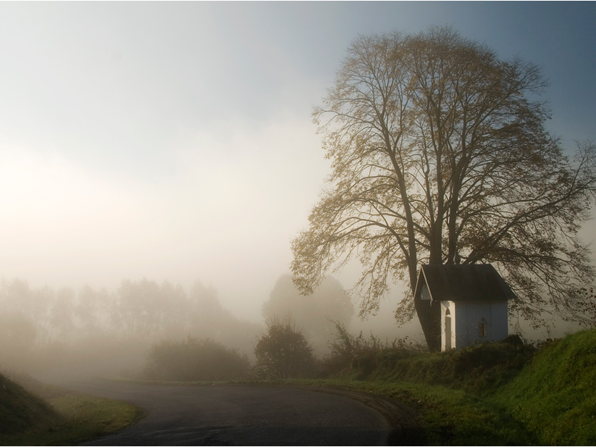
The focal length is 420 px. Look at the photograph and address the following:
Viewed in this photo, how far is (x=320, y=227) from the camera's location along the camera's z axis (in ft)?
71.3

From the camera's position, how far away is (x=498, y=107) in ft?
66.0

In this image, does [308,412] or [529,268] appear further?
[529,268]

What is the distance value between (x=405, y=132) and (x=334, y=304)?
2020 inches

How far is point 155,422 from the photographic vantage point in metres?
13.0

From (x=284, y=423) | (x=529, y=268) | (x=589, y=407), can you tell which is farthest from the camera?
(x=529, y=268)

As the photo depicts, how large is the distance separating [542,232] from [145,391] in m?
22.9

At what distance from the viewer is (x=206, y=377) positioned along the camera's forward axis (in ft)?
113

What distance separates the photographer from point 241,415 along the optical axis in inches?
501

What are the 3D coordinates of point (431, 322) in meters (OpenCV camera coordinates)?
(6.68, 4.90, 21.00)

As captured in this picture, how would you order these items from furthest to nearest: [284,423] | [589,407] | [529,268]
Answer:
[529,268] → [284,423] → [589,407]

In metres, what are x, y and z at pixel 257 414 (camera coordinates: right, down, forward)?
(-1.20, 5.69, 12.72)

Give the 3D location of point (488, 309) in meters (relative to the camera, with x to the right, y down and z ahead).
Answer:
(8.23, 3.72, 18.17)

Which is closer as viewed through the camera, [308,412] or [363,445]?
[363,445]

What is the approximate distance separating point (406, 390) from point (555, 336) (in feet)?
17.3

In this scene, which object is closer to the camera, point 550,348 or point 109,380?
point 550,348

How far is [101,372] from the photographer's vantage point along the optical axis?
45.7m

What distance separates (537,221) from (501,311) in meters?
4.64

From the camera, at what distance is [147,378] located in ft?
123

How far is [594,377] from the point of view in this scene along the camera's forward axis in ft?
29.5

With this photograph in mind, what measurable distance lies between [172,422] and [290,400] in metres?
4.15

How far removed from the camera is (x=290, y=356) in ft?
95.5

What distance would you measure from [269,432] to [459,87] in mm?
17826
